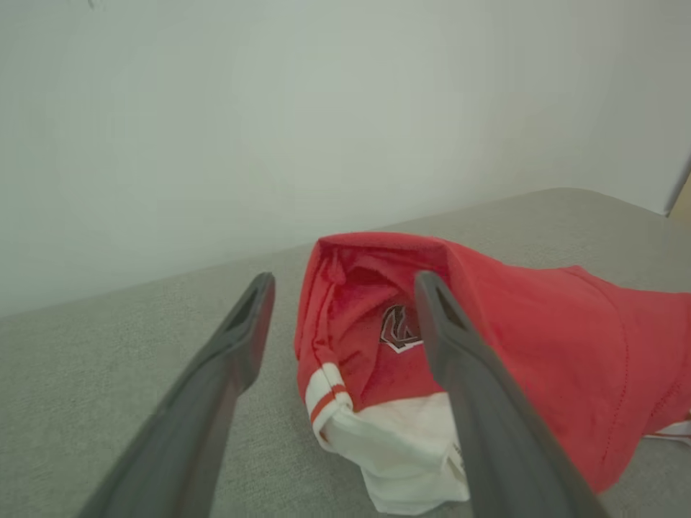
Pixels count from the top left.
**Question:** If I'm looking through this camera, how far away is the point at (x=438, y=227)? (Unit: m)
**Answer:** 0.475 m

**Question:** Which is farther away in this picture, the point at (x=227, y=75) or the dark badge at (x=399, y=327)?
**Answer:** the point at (x=227, y=75)

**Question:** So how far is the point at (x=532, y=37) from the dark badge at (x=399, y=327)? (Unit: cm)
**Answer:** 64.9 cm

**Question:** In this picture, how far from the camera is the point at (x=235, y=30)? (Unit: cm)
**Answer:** 40.7 cm

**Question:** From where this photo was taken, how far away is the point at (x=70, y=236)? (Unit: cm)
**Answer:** 41.1 cm

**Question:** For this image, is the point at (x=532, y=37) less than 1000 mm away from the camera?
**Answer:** yes

